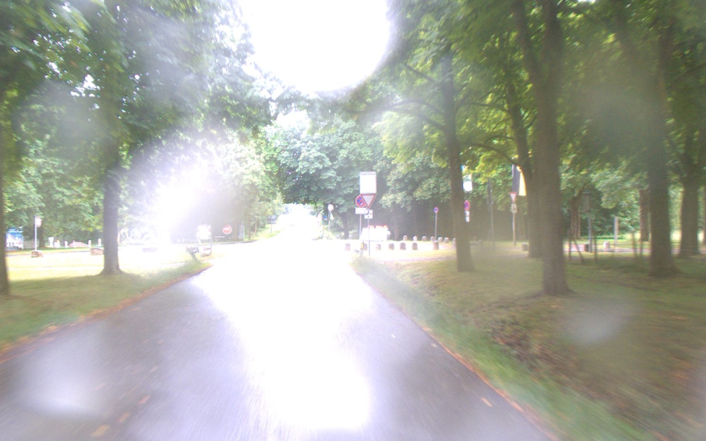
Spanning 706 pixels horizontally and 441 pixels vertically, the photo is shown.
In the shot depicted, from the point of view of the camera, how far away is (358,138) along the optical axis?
73.1m

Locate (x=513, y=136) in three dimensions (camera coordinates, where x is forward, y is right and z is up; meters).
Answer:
(33.99, 7.35, 3.68)

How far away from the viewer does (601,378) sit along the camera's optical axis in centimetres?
975

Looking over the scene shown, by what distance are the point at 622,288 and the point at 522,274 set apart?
5.79 meters

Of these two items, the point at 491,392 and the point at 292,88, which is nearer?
the point at 491,392

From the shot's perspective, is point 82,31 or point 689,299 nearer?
point 82,31

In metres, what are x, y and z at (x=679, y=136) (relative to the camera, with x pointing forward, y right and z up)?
(29.91, 13.08, 3.22)

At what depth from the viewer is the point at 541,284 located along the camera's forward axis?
19.8 metres

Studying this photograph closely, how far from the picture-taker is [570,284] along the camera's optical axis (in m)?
19.8

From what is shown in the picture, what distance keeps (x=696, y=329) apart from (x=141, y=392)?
26.7 feet

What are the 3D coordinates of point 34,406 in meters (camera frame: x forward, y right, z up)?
(6.25, -2.75, -1.53)

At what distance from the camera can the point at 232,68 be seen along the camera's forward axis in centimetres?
2807

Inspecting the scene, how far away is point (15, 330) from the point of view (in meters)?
10.6

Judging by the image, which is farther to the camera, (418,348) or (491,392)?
(418,348)

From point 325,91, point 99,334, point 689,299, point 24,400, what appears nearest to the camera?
point 24,400

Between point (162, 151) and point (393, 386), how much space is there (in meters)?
22.7

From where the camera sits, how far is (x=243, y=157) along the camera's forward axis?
2904 inches

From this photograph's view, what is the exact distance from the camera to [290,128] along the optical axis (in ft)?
245

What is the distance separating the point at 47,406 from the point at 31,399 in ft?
1.42

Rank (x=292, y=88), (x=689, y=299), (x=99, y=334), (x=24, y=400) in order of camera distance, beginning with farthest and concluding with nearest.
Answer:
(x=292, y=88) > (x=689, y=299) > (x=99, y=334) > (x=24, y=400)

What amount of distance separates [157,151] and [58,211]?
124 feet

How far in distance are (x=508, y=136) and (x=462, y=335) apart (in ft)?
81.2

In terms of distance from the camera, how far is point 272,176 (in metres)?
76.2
